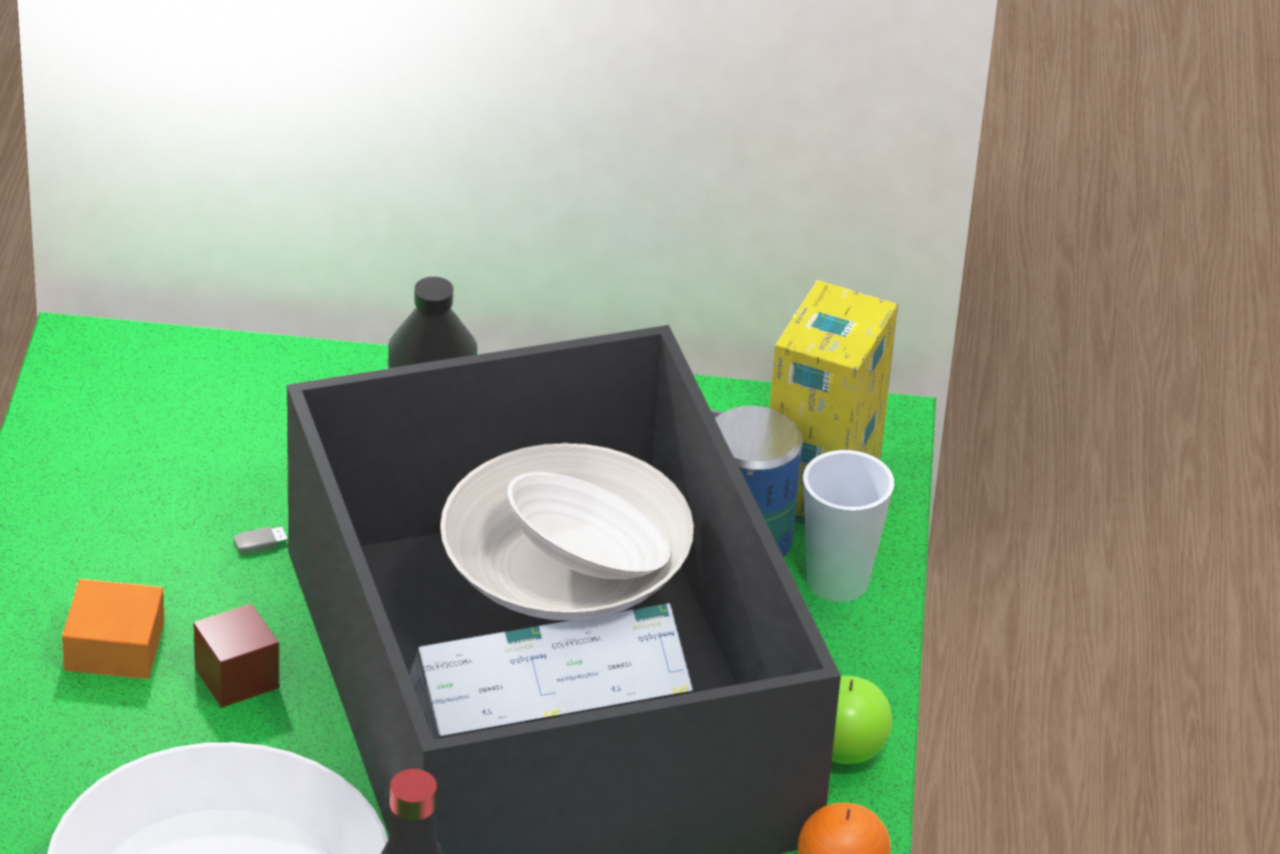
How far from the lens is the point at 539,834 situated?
2836 mm

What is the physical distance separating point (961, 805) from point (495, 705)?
4.639 feet

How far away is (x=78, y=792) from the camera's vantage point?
9.642 feet

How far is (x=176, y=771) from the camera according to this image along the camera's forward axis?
2.915 metres

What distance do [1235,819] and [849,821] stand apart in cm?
148.0

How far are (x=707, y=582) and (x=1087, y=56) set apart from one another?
2374 mm

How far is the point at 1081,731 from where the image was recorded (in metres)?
4.353

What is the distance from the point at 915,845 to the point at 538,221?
115.8cm

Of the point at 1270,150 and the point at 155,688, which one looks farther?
the point at 1270,150

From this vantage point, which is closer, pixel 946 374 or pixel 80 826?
pixel 80 826

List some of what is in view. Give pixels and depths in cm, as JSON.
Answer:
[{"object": "box", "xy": [113, 629], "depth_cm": 301.9}]

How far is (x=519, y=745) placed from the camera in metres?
2.773

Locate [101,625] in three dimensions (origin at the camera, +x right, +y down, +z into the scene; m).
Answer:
(-0.401, 0.148, 3.021)

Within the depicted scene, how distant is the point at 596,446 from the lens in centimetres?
315.8

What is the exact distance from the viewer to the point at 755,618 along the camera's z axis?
9.762 feet

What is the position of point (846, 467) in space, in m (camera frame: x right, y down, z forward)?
(0.158, 0.031, 3.117)

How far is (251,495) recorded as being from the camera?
319.5 centimetres

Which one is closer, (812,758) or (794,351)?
(812,758)
